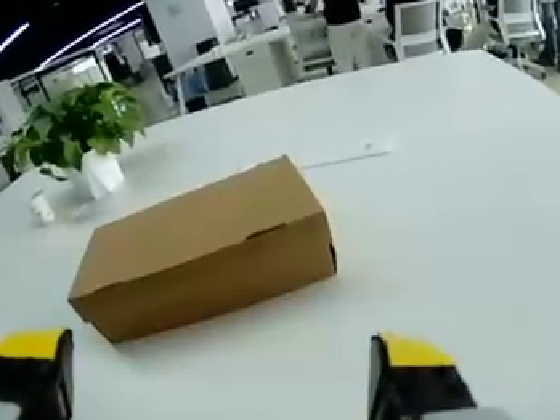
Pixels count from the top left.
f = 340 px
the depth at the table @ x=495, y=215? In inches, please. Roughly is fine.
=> Roughly 14 in.
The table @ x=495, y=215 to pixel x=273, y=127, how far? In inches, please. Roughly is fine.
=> It's about 22 in.
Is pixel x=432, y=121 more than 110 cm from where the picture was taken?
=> no
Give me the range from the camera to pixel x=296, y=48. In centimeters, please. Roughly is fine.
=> It's about 299 cm away.
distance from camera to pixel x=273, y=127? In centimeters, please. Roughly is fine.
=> Maybe 79 cm.
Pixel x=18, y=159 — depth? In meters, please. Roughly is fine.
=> I'd estimate 0.63 m.
